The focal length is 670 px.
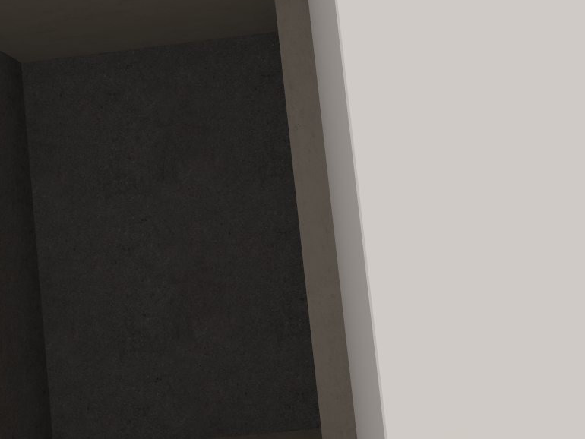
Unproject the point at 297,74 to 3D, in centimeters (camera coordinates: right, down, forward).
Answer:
(3, -74, 344)

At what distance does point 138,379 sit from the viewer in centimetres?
423

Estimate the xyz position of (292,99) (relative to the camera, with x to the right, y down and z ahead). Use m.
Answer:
(0.00, -0.61, 3.44)

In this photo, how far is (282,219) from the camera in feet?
13.9

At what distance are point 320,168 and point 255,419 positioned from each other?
5.66 ft

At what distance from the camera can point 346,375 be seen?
340 centimetres

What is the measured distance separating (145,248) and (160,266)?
15cm

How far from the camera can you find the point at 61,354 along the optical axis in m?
4.25

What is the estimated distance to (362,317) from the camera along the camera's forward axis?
528 millimetres

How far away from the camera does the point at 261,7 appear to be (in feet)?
12.4

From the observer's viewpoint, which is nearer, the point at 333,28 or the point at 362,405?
the point at 333,28

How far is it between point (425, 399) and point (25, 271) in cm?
403

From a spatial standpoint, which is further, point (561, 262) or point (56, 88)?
point (56, 88)

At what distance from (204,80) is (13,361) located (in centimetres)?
203

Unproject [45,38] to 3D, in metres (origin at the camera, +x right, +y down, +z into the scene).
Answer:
(-1.45, -1.06, 3.88)

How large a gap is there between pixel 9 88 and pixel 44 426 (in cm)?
209

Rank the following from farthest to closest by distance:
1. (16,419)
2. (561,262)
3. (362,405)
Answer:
(16,419) → (362,405) → (561,262)

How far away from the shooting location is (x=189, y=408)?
166 inches

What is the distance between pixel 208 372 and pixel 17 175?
1.69 meters

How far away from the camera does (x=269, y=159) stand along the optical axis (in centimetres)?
424

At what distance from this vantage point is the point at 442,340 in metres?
0.43

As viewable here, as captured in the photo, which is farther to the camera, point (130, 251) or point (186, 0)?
point (130, 251)

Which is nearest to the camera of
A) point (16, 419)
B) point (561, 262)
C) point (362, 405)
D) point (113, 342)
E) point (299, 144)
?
point (561, 262)
